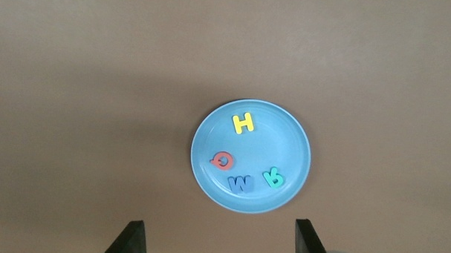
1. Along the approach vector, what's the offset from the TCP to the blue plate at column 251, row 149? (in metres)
0.323 metres
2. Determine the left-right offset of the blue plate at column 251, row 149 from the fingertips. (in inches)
1.3 inches to the right
